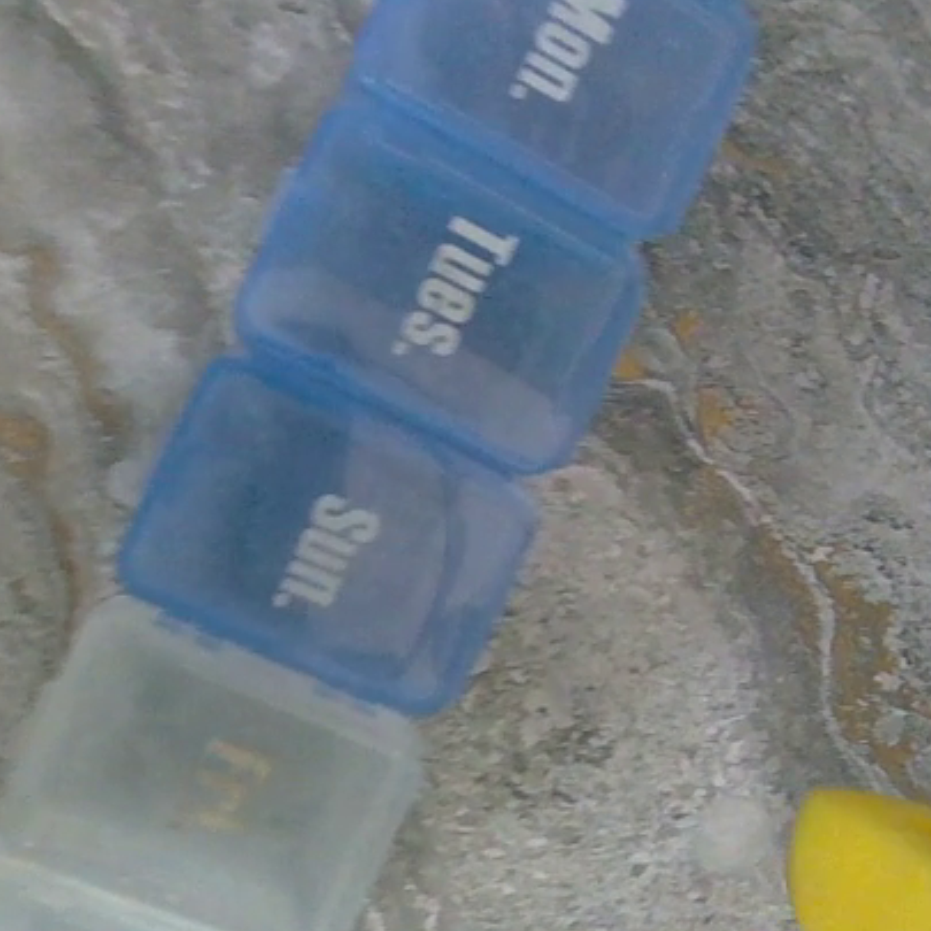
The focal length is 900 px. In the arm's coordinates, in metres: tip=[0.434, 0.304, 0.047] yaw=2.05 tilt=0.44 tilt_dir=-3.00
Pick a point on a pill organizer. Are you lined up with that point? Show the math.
Pill organizer: pixel (382, 479)
Where the gripper would land: (334, 805)
Error right in the picture ≈ 0.005 m
Error up in the picture ≈ 0.038 m
Picture right, in the arm's axes = (cos(yaw), sin(yaw)) = (cos(2.05), sin(2.05)) = (-0.461, 0.887)
Picture up, in the arm's axes = (-sin(yaw), cos(yaw)) = (-0.887, -0.461)
Move = error right × picture right + error up × picture up = 0.005 × (-0.461, 0.887) + 0.038 × (-0.887, -0.461) = (-0.036, -0.013) m
Target = tip + move = (0.434, 0.304) + (-0.036, -0.013) = (0.398, 0.291) m
Distance to move = √((-0.036)² + (-0.013)²) = 0.038 m
Lined up (within 0.02 m)? 0.038 ≥ 0.02, so no
